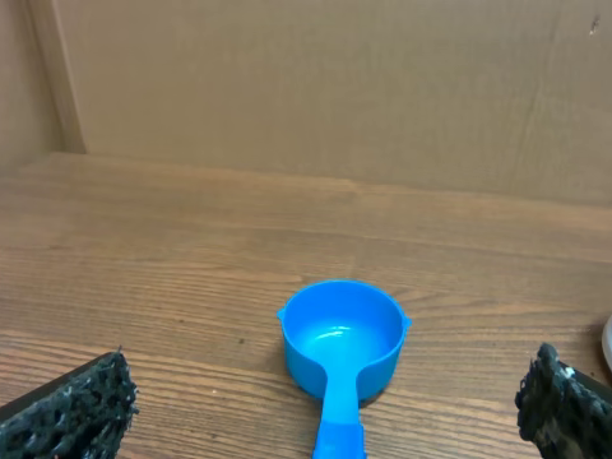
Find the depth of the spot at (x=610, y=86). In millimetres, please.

494

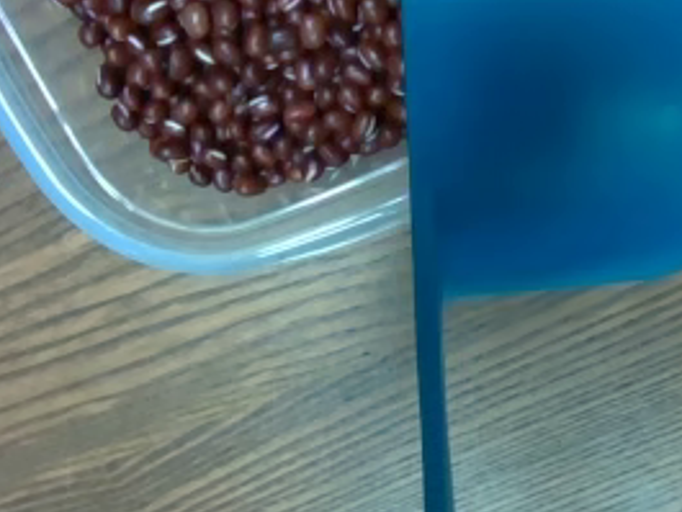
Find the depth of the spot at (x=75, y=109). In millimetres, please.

200

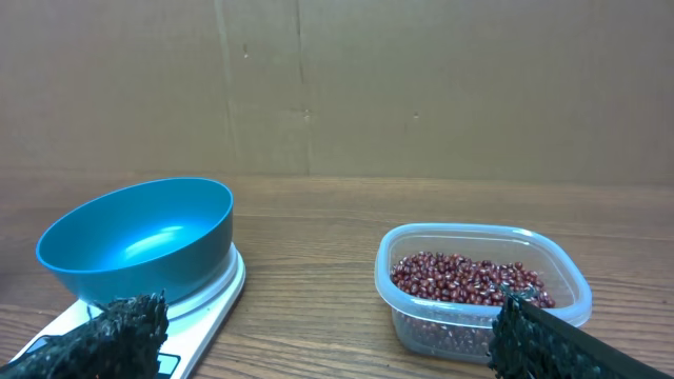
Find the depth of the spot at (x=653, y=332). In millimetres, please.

301

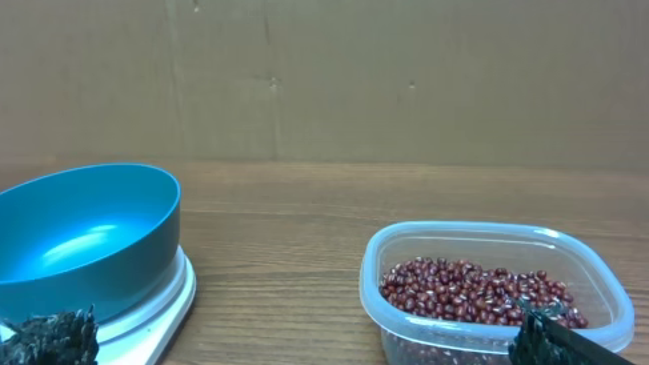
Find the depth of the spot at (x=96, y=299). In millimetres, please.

277

